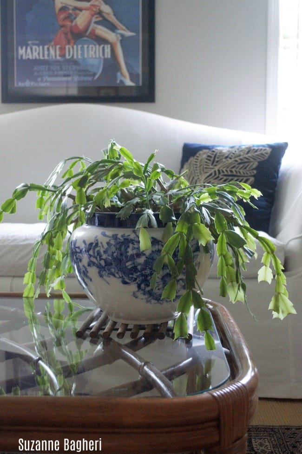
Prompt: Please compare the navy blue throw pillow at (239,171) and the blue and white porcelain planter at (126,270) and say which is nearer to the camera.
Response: the blue and white porcelain planter

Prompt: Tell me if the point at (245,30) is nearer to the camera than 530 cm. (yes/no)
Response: yes

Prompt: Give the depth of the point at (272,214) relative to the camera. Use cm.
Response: 307.1 cm

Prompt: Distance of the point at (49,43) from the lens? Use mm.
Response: 3881 mm

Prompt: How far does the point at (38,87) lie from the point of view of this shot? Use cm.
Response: 391.5 cm

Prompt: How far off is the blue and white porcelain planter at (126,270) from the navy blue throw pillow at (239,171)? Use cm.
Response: 154.6 cm

